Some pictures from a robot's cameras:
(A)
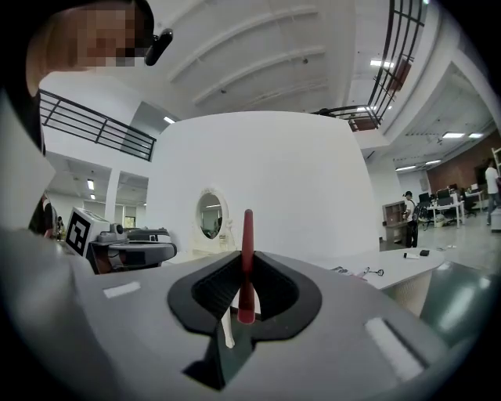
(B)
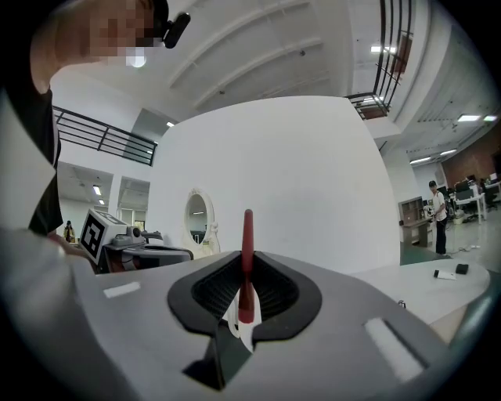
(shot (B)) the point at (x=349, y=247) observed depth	0.57m
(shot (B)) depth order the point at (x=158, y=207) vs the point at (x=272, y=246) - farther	The point at (x=158, y=207)
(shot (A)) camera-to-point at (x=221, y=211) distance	1.38m
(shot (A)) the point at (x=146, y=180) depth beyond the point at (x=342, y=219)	1.89m
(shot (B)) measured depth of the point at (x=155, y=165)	2.57m
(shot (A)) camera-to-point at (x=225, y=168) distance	1.43m
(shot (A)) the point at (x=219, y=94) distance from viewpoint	4.11m
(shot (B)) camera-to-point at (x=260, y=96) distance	4.26m
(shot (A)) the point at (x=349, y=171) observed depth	0.87m
